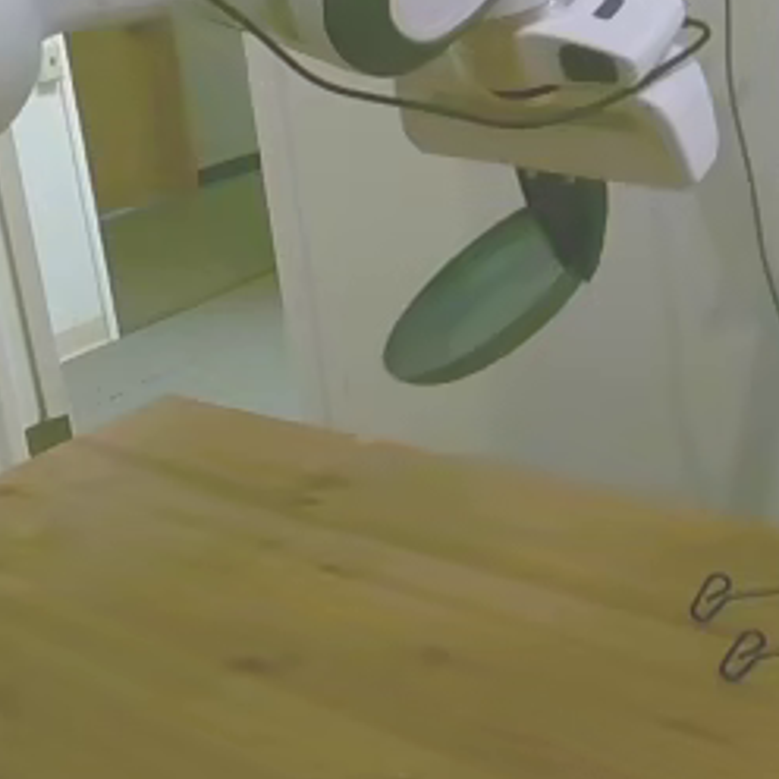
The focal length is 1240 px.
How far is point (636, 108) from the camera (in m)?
0.661
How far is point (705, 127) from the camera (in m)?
0.670
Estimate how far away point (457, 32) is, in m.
0.593
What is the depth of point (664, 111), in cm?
64.6
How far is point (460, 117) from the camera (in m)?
0.751
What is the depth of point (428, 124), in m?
0.772
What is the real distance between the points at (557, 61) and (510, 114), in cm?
7.8
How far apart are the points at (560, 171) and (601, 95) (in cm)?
9.0
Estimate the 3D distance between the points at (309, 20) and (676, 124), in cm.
20.6
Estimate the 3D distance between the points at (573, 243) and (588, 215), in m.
0.028
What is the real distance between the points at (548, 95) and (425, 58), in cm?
11.7
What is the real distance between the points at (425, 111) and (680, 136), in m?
0.171
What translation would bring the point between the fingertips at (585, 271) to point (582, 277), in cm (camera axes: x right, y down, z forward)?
-0.4, 0.4, -1.1
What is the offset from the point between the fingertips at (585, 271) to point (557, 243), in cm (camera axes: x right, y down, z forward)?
-2.2, -1.8, -2.0
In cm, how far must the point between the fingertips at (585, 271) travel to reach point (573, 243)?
3.7
